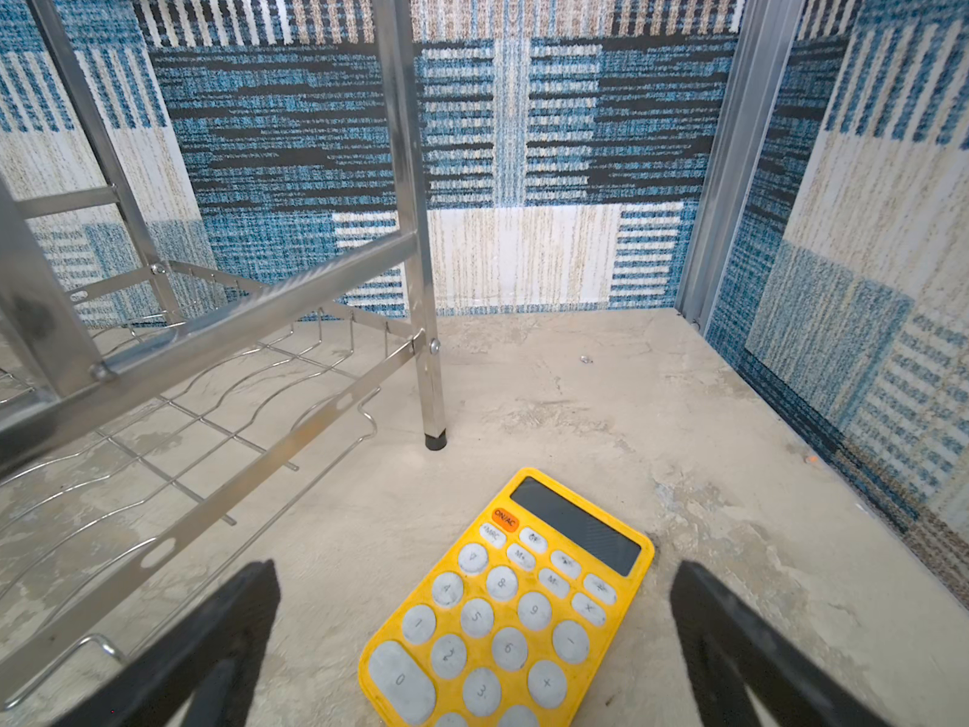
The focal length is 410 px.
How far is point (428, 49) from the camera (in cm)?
38.8
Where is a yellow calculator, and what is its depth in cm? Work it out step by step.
Position in the image: (509, 615)
Opposite edges: (426, 575), (593, 678)
Size in the image = sqrt((593 - 426)^2 + (678 - 575)^2) = 196 px
Actual size ≈ 8.7 cm
Distance = focal length * actual size / size in the image = 410 * 8.7 / 196 = 18.2 cm
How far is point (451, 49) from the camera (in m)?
0.389
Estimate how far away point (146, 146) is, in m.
0.417
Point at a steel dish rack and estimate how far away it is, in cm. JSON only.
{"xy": [250, 320], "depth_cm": 14.7}
